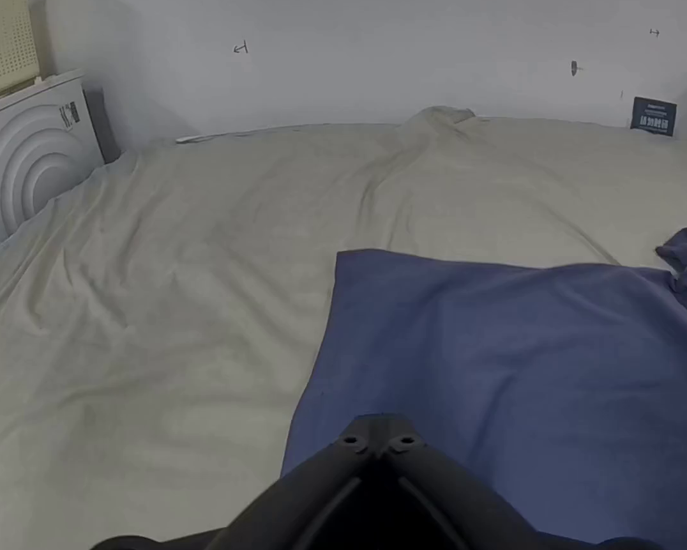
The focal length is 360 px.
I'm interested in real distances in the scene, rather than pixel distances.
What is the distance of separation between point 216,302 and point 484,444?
0.301m

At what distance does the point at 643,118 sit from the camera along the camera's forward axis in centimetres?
79.0

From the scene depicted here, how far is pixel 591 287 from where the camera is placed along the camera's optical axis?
13.36 inches

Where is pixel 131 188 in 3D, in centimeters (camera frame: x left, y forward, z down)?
(49.0, 73.4, -19.0)

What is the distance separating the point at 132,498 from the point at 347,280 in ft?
0.950

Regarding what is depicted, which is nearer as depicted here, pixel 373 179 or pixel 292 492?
pixel 292 492

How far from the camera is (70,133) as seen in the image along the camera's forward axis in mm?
939

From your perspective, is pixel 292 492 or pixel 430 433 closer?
pixel 292 492

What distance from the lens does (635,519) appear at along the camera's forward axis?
0.528 feet

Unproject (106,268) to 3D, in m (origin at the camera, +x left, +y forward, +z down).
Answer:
(0.352, 0.471, -0.006)

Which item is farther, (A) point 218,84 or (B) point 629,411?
(A) point 218,84

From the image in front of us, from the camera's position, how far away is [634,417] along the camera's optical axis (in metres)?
0.221

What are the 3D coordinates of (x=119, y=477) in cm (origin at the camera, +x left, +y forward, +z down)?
(18.7, 23.5, 16.7)

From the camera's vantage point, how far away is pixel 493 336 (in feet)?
1.031

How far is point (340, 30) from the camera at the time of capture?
86.2 cm

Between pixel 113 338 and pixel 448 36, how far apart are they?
3.295 feet

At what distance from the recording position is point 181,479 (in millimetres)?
237

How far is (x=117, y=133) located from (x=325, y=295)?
1322mm

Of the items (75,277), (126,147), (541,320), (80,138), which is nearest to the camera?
(541,320)

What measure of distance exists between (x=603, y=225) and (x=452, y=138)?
394 millimetres

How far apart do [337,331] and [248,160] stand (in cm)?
55.9

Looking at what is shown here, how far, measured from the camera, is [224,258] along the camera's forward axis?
45.3 centimetres

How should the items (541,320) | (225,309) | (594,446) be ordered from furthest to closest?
(225,309) → (541,320) → (594,446)
